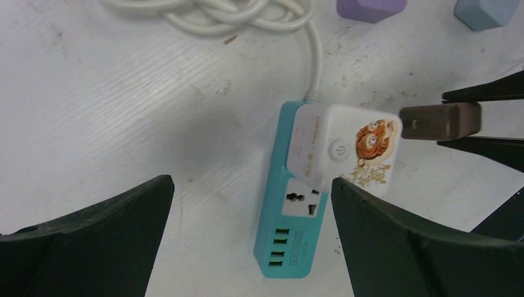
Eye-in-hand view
If the picture were rotated 270 degrees clockwise, would the purple power strip at (368, 15) appear below or above the blue power strip at (288, 231)?
=> above
If the photo were flipped upside down, which of the blue power strip at (288, 231) or the purple power strip at (368, 15) would end up nearer the top edge?
=> the blue power strip
If this photo were flipped top-to-bottom, would the blue power strip at (288, 231) be to the left or right of the purple power strip at (368, 15)?
=> left
